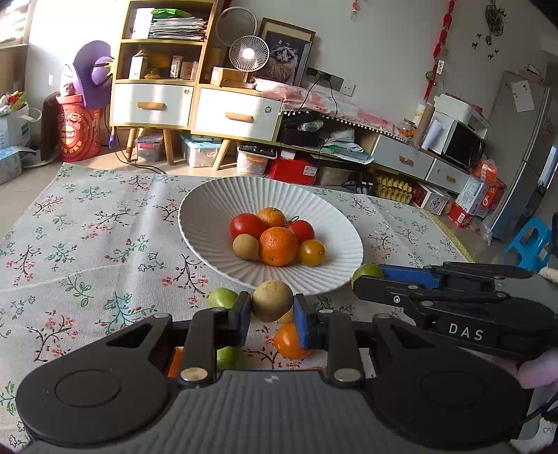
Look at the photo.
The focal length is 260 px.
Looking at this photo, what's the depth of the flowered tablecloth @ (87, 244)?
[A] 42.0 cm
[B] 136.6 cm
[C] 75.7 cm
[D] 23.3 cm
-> [D]
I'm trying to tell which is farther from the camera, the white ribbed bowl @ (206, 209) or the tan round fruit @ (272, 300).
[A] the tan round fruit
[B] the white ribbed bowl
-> [B]
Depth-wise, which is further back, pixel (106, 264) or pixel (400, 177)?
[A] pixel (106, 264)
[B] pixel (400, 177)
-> [B]
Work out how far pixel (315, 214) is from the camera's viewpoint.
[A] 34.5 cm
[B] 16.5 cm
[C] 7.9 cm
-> [A]
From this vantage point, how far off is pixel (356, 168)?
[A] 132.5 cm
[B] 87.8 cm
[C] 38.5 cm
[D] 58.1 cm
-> [A]
